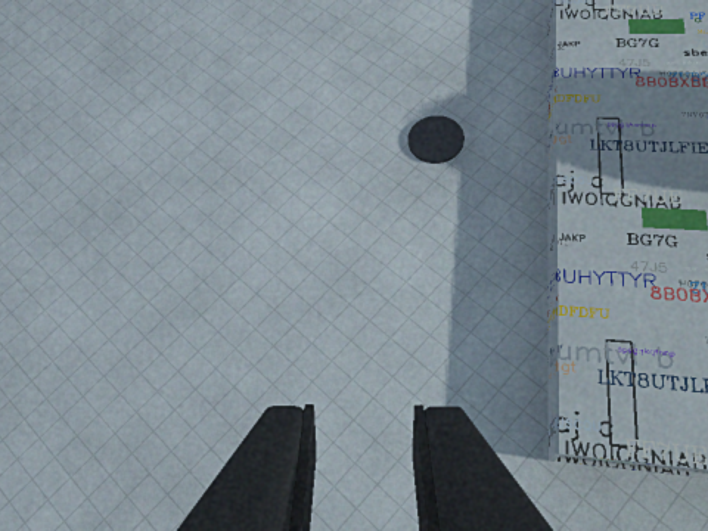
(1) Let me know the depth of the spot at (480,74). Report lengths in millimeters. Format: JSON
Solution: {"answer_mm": 308}
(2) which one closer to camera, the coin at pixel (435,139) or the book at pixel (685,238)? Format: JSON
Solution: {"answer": "book"}
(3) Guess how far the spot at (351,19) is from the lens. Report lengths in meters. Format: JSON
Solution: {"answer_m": 0.333}
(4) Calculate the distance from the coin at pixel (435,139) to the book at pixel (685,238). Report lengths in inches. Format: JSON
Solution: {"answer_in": 4.4}
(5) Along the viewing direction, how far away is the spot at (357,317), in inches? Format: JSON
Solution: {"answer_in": 10.3}
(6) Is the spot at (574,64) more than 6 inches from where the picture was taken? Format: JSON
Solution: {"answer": true}
